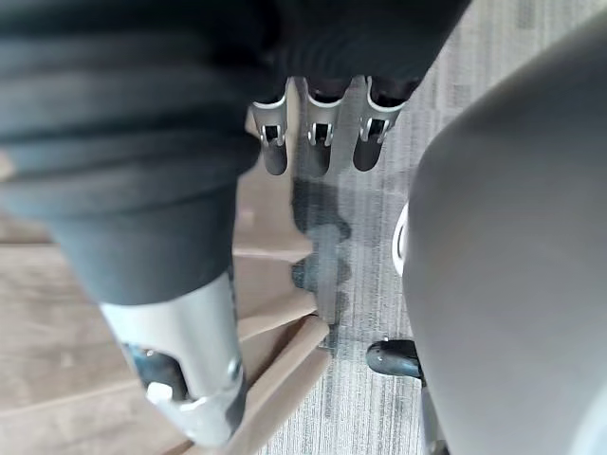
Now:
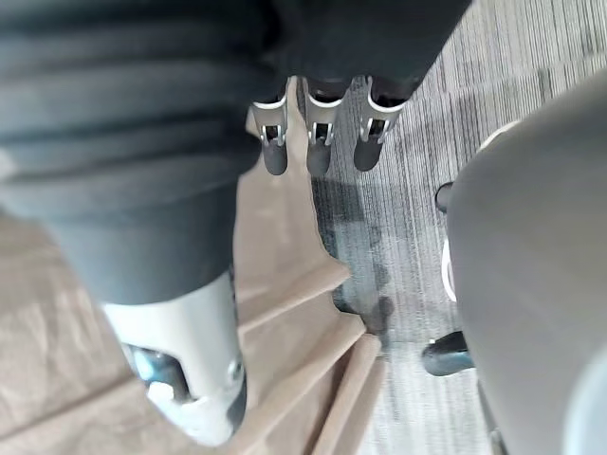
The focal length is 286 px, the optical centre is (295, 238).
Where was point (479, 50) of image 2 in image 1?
[470, 77]
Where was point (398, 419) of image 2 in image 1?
[329, 416]
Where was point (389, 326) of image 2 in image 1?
[341, 322]
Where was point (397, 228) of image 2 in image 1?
[367, 229]
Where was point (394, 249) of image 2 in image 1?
[360, 248]
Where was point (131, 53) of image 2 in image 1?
on the gripper
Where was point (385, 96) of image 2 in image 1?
on the gripper
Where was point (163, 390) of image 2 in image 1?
on the gripper
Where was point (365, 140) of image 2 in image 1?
on the gripper
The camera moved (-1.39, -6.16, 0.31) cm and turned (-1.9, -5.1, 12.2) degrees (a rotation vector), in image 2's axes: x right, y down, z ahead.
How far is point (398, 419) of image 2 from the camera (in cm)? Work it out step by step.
Match in image 1: (329, 416)
Lens distortion: small
Without the rotation = (329, 416) rotated by (1.9, 5.1, -12.2) degrees = (390, 393)
Disparity in y = 393 - 419 = -26 px
Pixels from centre = 393 - 238 = 155 px
Depth = (focal length * move down - pixels from centre * move ahead) / disparity = (286 * (-6.16) - 155 * 0.31) / (-26) = (-1761.76 - 48.05) / (-26) = -1809.81 / (-26) = 69.6 cm
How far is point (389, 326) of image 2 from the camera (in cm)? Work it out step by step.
Match in image 1: (341, 322)
Lens distortion: small
Without the rotation = (341, 322) rotated by (1.9, 5.1, -12.2) degrees = (383, 299)
Disparity in y = 299 - 326 = -27 px
Pixels from centre = 299 - 238 = 61 px
Depth = (focal length * move down - pixels from centre * move ahead) / disparity = (286 * (-6.16) - 61 * 0.31) / (-27) = (-1761.76 - 18.91) / (-27) = -1780.67 / (-27) = 66.0 cm
